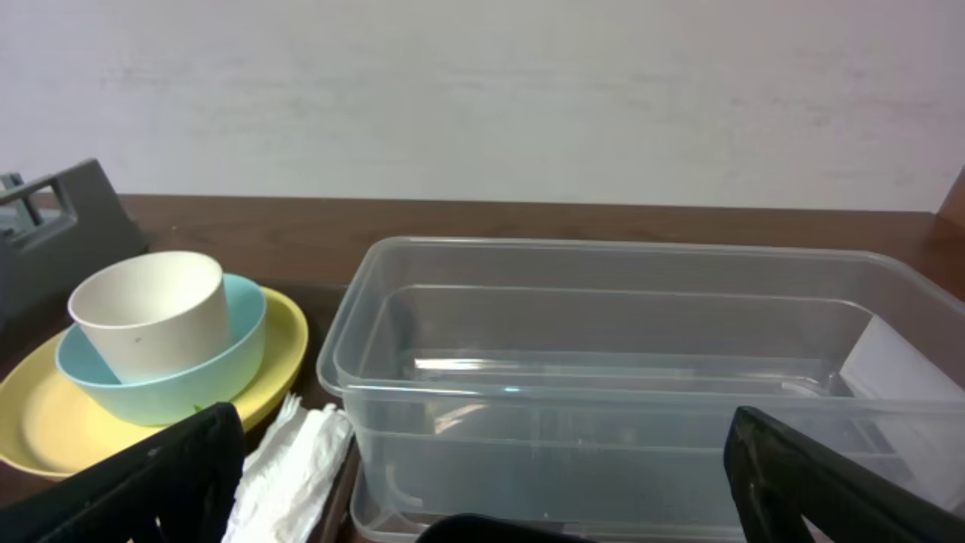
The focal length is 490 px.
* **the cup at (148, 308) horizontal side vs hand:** left
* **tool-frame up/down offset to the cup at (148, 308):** 3.4in down
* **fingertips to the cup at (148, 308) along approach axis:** 8.3in
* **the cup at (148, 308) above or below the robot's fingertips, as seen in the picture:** above
